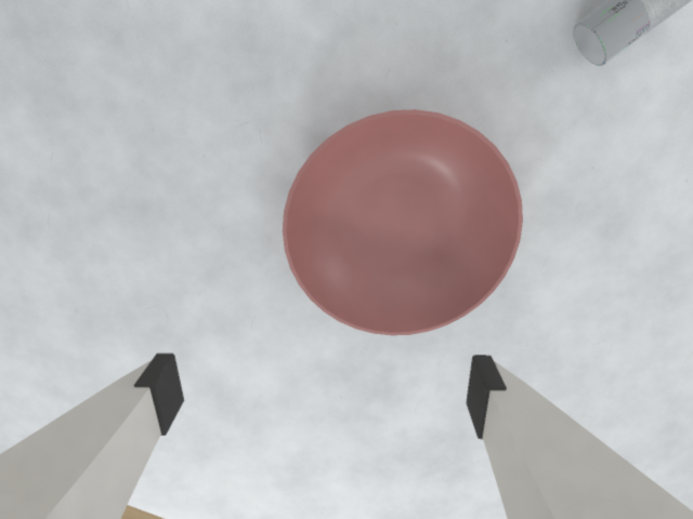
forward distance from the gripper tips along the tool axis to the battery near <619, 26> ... 20.4 cm
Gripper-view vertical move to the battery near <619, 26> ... Up
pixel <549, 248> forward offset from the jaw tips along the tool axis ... 23.8 cm
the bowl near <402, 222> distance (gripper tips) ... 23.7 cm
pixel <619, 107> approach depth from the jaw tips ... 23.8 cm
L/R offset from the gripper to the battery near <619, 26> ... Right: 17.4 cm
